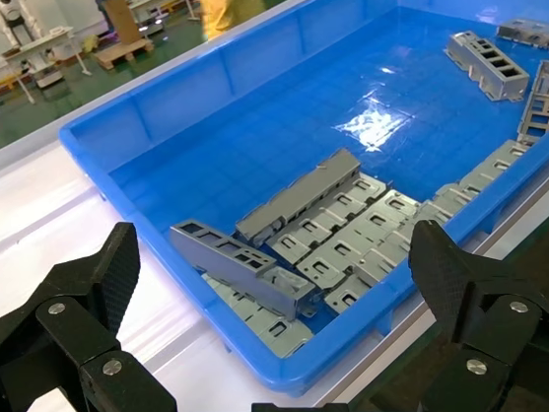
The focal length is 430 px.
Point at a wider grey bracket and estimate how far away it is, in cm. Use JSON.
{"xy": [475, 54], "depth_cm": 47.3}
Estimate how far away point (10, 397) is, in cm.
9.9
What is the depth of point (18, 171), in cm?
54.3
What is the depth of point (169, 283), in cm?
36.7
